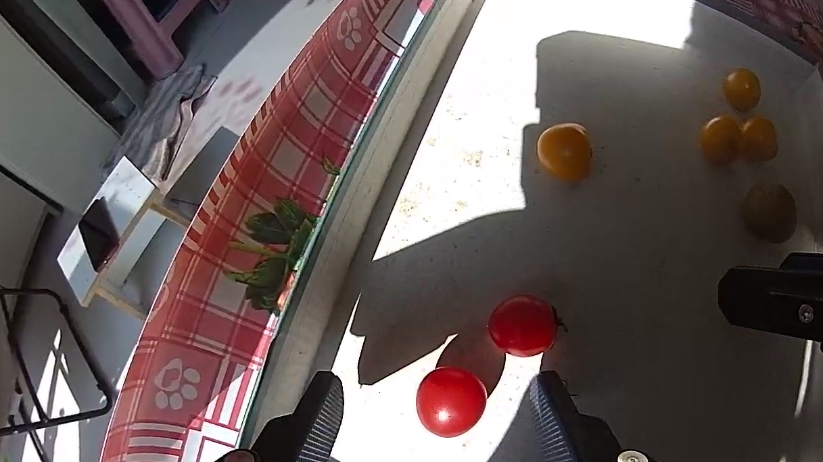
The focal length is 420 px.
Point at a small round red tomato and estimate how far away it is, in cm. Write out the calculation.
Position in the image: (452, 394)
Endpoints: (417, 394), (483, 410)
Apparent size = sqrt((483 - 417)^2 + (410 - 394)^2) = 68 px
Actual size ≈ 2.0 cm
Distance = focal length * actual size / apparent size = 420 * 2.0 / 68 = 12.4 cm
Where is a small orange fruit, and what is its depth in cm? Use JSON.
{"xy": [565, 150], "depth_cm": 14.0}
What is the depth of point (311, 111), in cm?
14.4
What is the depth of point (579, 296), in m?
0.139
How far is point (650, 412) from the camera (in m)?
0.125
